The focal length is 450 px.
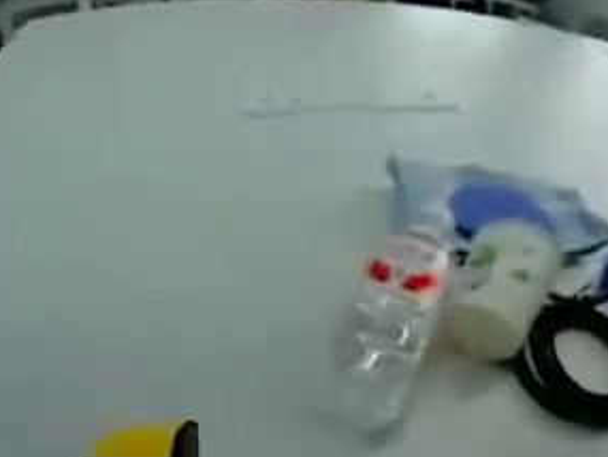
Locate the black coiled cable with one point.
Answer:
[579,361]

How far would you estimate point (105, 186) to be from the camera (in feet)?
1.309

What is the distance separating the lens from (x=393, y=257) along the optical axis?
27.6 centimetres

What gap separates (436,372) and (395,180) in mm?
184

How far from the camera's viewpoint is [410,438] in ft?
0.785

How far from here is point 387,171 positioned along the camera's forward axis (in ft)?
1.464

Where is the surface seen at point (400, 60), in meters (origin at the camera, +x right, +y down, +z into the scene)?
(0.151, -0.281, 0.709)

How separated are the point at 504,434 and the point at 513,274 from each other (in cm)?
10.4

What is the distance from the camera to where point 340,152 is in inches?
18.45

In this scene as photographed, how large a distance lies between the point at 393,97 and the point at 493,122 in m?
0.143

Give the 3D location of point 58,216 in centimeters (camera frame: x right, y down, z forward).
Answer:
(-22.4, -1.1, 36.4)

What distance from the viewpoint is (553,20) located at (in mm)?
1913

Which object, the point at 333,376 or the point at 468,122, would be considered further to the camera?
the point at 468,122

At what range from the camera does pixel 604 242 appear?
1.159 feet

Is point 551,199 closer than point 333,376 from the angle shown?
No

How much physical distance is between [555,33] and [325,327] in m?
1.353

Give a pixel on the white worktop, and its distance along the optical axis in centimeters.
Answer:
(114, 218), 36.7 centimeters

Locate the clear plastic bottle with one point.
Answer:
(393, 325)

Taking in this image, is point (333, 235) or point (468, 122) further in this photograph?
point (468, 122)

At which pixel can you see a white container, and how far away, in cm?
(500, 289), 25.9 cm

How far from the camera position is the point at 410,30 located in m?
0.875
